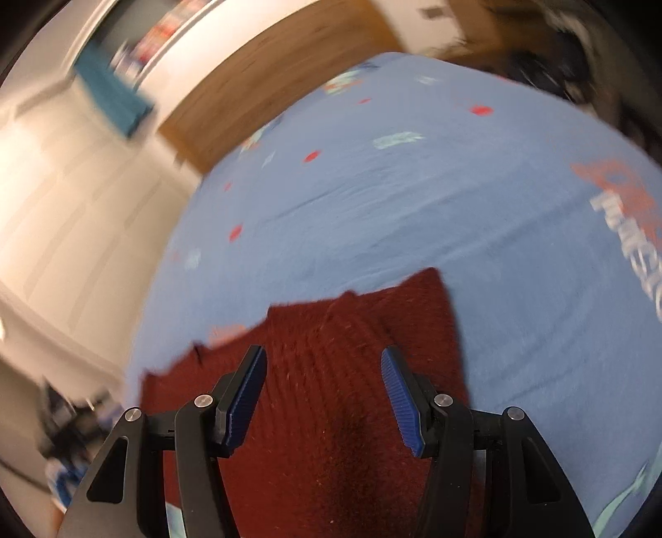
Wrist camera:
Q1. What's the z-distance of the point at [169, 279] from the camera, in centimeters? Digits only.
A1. 66.7

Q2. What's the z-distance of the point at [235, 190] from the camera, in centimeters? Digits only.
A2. 73.7

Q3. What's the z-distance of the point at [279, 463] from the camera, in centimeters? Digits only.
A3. 17.2

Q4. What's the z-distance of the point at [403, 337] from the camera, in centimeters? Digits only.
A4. 18.0

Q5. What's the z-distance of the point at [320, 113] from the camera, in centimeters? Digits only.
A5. 76.8

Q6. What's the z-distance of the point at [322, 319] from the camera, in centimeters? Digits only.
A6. 23.3

